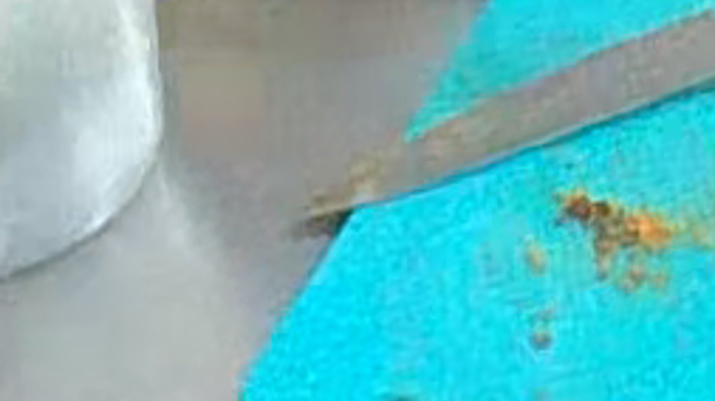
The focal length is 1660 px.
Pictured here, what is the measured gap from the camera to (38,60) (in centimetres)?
73.0

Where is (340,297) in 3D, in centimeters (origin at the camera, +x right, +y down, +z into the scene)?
(-0.8, 4.4, 74.8)

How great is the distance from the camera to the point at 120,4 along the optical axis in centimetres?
76.1

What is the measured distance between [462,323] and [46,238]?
212mm

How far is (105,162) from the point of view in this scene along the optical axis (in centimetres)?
81.6

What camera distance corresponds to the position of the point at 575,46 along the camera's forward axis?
85.9cm

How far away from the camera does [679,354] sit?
2.347ft

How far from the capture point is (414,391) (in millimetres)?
719

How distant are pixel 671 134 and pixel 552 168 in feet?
0.207

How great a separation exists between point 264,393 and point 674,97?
0.265 metres

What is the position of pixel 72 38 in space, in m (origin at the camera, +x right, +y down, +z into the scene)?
(-0.124, -0.071, 0.739)

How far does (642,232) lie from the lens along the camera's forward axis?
2.505ft

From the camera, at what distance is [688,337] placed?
0.720m

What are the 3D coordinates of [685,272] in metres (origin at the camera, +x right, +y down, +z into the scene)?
(0.149, 0.033, 0.745)

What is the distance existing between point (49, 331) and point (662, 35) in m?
0.346

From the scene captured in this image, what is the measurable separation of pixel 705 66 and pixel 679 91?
0.021 meters

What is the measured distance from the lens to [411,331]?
0.736 meters

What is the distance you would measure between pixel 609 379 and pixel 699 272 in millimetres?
71
